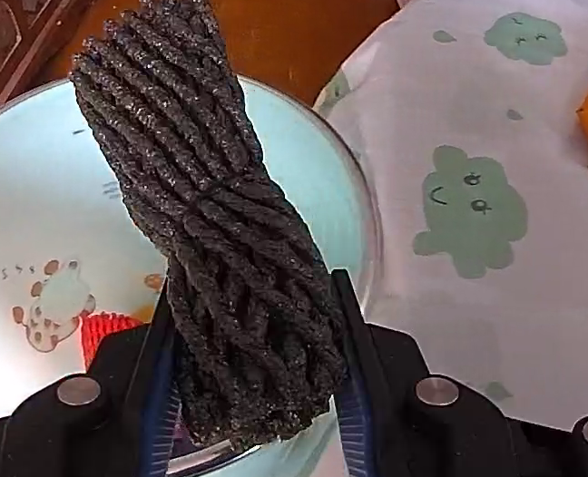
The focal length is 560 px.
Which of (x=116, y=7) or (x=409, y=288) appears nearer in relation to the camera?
(x=409, y=288)

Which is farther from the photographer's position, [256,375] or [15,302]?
[15,302]

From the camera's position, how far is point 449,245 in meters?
0.210

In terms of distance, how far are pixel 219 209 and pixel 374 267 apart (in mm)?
110

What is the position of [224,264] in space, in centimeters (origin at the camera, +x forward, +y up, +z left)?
(10.7, -0.5, 1.3)

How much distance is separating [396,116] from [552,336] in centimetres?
12.5

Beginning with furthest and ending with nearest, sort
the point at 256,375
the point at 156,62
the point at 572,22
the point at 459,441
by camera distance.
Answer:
1. the point at 572,22
2. the point at 156,62
3. the point at 256,375
4. the point at 459,441

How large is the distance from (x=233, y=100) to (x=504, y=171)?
14.8cm

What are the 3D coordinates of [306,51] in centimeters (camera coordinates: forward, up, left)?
(133.1, 46.0, -3.3)

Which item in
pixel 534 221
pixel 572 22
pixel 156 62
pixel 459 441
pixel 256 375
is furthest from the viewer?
pixel 572 22

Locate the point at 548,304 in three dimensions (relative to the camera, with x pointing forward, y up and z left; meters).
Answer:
(0.194, -0.027, -0.095)

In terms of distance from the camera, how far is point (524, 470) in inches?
2.83

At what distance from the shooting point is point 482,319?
190mm

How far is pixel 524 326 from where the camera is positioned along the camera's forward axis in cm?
18.9

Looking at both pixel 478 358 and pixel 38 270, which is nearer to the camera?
pixel 478 358

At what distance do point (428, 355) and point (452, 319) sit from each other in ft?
0.053

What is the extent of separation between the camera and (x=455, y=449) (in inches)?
2.81

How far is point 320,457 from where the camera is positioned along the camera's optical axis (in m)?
0.198

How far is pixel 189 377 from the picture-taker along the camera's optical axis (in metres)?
0.097

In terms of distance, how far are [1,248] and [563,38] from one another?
1.201 ft

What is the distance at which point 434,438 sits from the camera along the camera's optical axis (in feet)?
0.253

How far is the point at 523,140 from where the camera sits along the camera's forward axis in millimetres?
248

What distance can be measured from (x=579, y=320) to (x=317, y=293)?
13.6 centimetres
